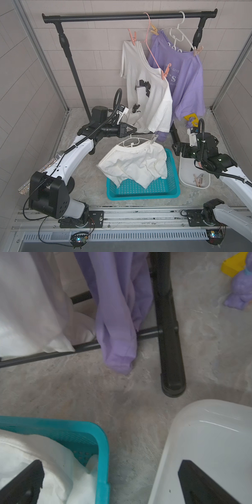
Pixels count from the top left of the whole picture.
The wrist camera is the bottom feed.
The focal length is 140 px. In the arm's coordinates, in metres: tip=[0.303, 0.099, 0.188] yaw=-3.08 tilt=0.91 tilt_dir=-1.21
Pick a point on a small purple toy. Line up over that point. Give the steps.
Small purple toy: pixel (242, 288)
Going straight down, the gripper lands at: (147, 455)
Gap right in the picture ≈ 0.182 m
Gap up in the picture ≈ 0.236 m
Picture right, in the arm's axes = (cos(yaw), sin(yaw)) = (cos(-3.08), sin(-3.08)) = (-0.998, -0.062)
Picture up, in the arm's axes = (-sin(yaw), cos(yaw)) = (0.062, -0.998)
Move = gap right · picture right + gap up · picture up = 0.182 · (-0.998, -0.062) + 0.236 · (0.062, -0.998) = (-0.167, -0.247) m
Goal = tip + move = (0.303, 0.099) + (-0.167, -0.247) = (0.136, -0.148) m
Length of the move = √((-0.167)² + (-0.247)²) = 0.298 m
Lined up to begin with (within 0.02 m)? 0.298 ≥ 0.02, so no
